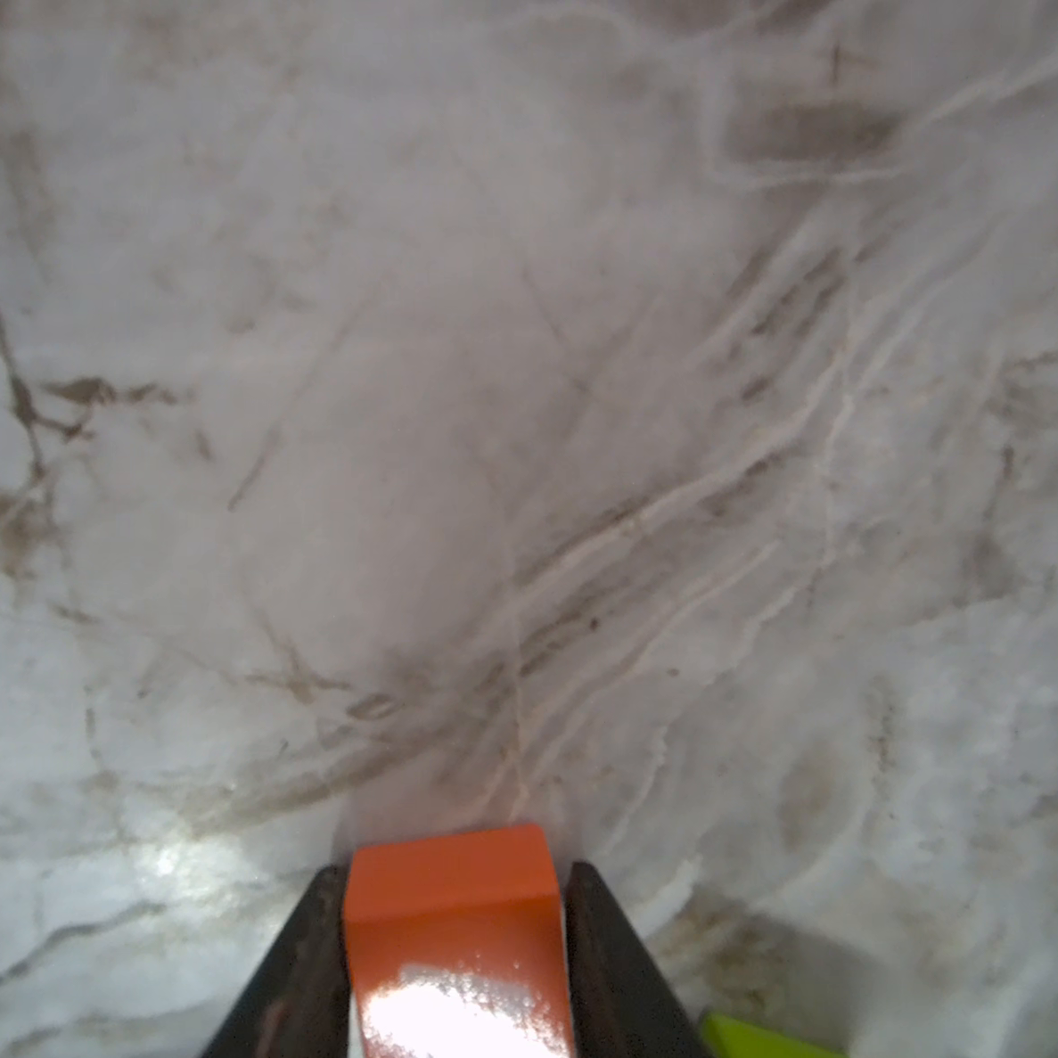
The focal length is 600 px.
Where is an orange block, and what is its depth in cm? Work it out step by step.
Position in the image: (451, 907)
Edges: (349, 965), (564, 945)
Apparent size = √((564 − 349)² + (965 − 945)²) = 216 px
Real size ≈ 2.9 cm
Distance from the camera = focal length × real size ÷ apparent size = 600 × 2.9 ÷ 216 = 8.1 cm
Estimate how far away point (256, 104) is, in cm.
7.8
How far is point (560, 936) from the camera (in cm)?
8.1
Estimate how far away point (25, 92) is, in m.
0.077
